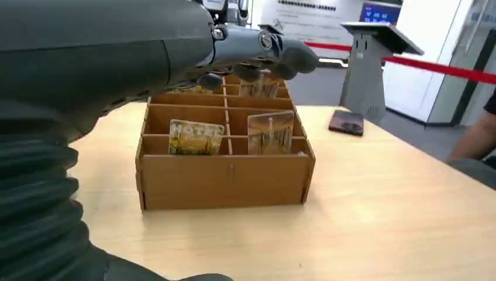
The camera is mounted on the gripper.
The distance from the camera to the box is 300 millimetres.
The distance from the box at (226, 178) to the paler card at (269, 133) is 76 millimetres.
The yellow card at (196, 137) has a width of 57 millimetres.
